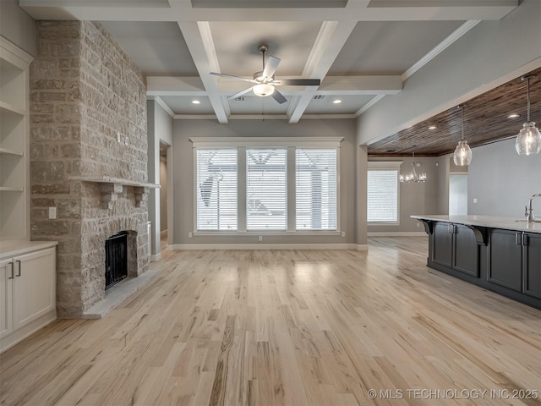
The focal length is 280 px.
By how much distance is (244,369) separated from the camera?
7.13 feet

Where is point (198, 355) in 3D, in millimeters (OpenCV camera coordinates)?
(-602, 1270, 2357)

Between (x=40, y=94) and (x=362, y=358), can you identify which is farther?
(x=40, y=94)

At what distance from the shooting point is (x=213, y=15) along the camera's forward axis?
2963 millimetres

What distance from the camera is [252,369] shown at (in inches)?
85.6

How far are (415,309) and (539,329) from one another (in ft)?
3.64

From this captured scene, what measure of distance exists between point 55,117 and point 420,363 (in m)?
4.25

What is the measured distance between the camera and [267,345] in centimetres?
253

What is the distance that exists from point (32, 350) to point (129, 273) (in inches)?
84.0

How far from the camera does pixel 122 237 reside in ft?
14.5

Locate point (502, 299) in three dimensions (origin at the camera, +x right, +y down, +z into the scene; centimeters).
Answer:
(303, 127, 370)

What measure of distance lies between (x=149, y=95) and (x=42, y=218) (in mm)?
3009

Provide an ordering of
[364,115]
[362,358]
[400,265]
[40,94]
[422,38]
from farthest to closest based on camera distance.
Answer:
[364,115], [400,265], [422,38], [40,94], [362,358]

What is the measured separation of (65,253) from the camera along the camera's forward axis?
3.08 metres

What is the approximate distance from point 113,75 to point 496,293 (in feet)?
19.9

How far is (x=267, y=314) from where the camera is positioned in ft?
10.5

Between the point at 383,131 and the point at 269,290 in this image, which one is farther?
the point at 383,131

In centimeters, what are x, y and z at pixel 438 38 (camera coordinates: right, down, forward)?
(221, -216, 372)

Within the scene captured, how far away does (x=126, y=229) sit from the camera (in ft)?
13.7

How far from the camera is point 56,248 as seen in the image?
3062 mm

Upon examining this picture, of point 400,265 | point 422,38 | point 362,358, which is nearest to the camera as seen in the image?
point 362,358

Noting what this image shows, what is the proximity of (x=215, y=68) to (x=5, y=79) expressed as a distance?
2590mm

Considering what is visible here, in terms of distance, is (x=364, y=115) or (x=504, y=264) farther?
(x=364, y=115)
